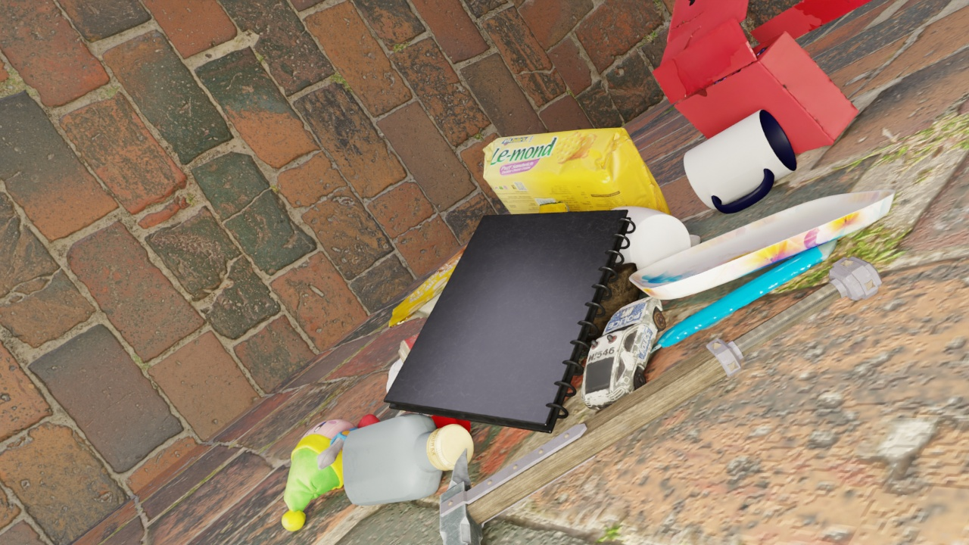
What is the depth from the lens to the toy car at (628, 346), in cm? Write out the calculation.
Edges: (643, 298), (603, 407)
Real size across the line of sight ≈ 9.1 cm
Size in pixels = √((643 − 603)² + (407 − 298)²) = 116 px
Focal length ≈ 690 px
Distance from the camera = focal length × real size ÷ size in pixels = 690 × 9.1 ÷ 116 = 54.1 cm
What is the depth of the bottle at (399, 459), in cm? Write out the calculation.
Edges: (342, 466), (473, 448)
Real size across the line of sight ≈ 11.5 cm
Size in pixels = √((473 − 342)² + (466 − 448)²) = 132 px
Distance from the camera = focal length × real size ÷ size in pixels = 690 × 11.5 ÷ 132 = 60.1 cm
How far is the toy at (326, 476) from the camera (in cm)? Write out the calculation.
Edges: (344, 419), (285, 528)
Real size across the line of sight ≈ 13.9 cm
Size in pixels = √((344 − 285)² + (528 − 419)²) = 124 px
Distance from the camera = focal length × real size ÷ size in pixels = 690 × 13.9 ÷ 124 = 77.3 cm
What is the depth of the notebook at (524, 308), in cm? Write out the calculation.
Edges: (385, 400), (626, 212)
Real size across the line of sight ≈ 27.3 cm
Size in pixels = √((626 − 385)² + (400 − 212)²) = 306 px
Distance from the camera = focal length × real size ÷ size in pixels = 690 × 27.3 ÷ 306 = 61.6 cm
